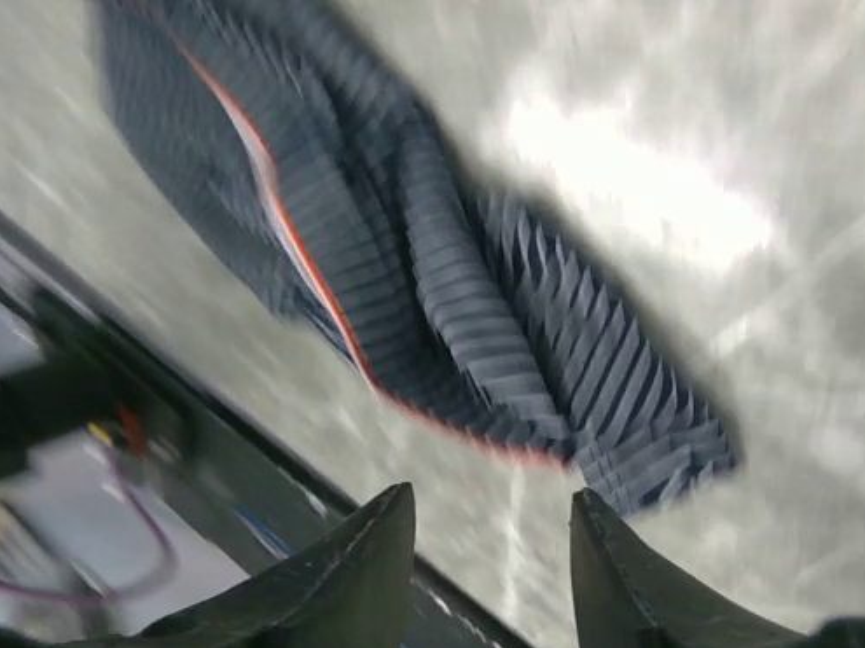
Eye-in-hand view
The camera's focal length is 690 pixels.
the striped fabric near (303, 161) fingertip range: 16.6cm.
